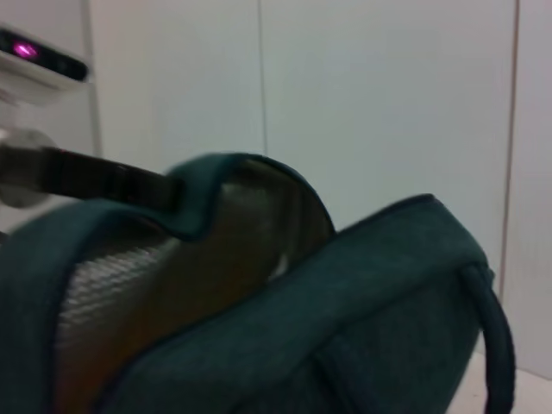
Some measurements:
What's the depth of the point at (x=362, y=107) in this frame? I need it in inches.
22.0 inches
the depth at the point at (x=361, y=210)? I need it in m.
0.583 meters
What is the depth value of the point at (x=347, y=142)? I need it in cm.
58.4 centimeters
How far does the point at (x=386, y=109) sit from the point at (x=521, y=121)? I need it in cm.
13.9 centimeters
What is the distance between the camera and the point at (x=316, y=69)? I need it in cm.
60.1 centimeters
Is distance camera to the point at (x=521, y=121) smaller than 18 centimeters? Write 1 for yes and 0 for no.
0
